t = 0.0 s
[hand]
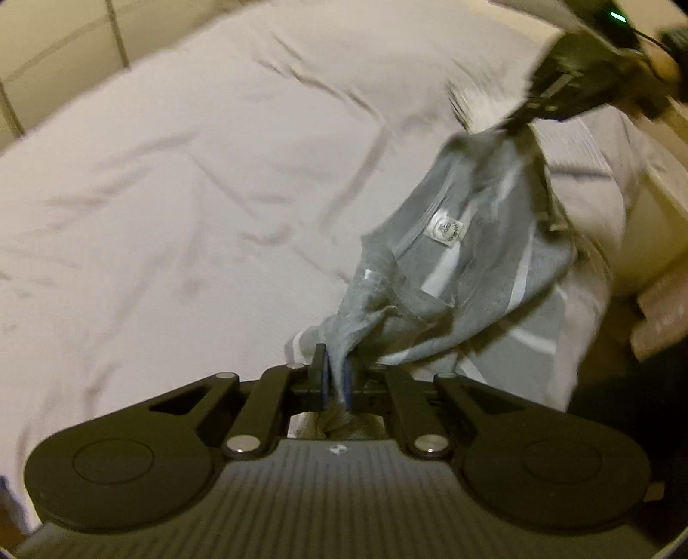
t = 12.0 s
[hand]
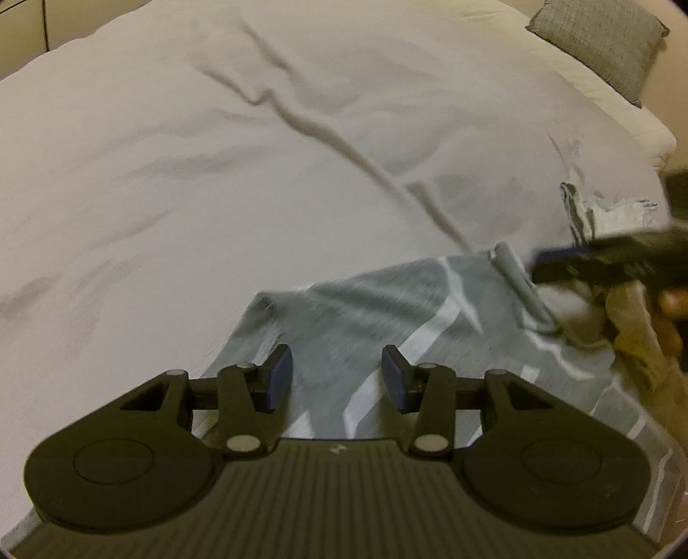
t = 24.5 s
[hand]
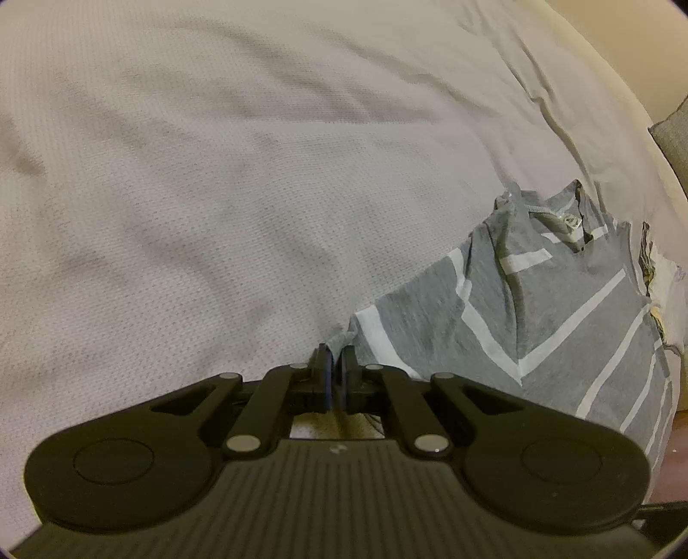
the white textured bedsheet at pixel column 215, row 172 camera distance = 15 centimetres
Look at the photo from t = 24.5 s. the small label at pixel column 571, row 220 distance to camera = 32 centimetres
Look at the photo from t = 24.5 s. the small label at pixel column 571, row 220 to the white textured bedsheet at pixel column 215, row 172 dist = 39 centimetres
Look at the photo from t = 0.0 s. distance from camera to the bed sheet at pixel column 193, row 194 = 43 centimetres
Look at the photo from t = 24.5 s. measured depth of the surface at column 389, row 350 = 16 centimetres
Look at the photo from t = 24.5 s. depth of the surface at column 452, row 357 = 18 centimetres
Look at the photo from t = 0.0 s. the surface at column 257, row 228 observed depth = 39 centimetres
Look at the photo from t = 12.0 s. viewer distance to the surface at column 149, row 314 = 16 centimetres
